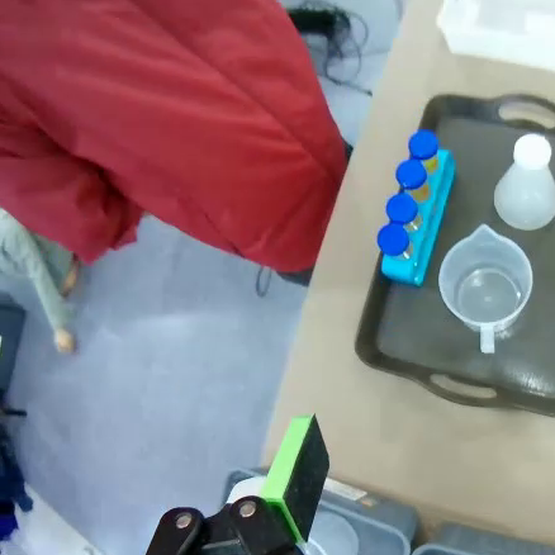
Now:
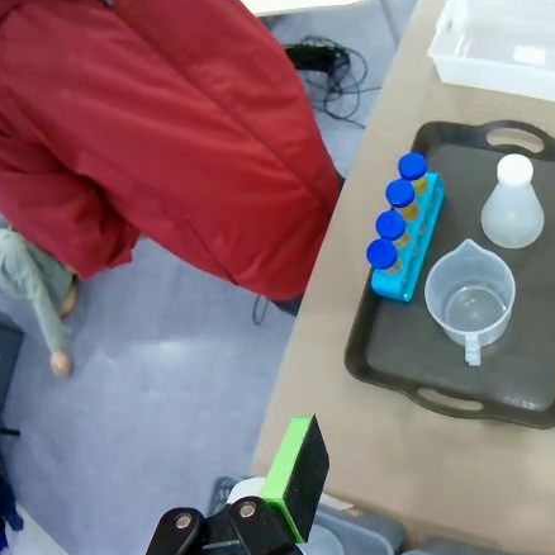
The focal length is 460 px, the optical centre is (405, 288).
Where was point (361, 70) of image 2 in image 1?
[362, 33]
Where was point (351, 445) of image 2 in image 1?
[363, 432]
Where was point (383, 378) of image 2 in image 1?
[394, 364]
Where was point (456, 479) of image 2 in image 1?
[470, 466]
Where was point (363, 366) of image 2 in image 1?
[373, 353]
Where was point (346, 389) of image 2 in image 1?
[357, 375]
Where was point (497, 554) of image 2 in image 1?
[510, 542]
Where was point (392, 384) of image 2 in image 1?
[404, 371]
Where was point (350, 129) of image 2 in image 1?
[353, 95]
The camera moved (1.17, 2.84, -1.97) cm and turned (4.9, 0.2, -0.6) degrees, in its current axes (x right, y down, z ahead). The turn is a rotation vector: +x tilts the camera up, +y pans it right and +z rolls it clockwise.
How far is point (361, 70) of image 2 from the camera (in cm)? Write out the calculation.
In image 1: (362, 33)
Lens distortion: too large to triangulate
Estimated depth ≈ 191.2 cm
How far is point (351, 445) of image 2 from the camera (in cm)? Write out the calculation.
In image 1: (363, 432)
Lens distortion: too large to triangulate
Estimated depth ≈ 57.3 cm
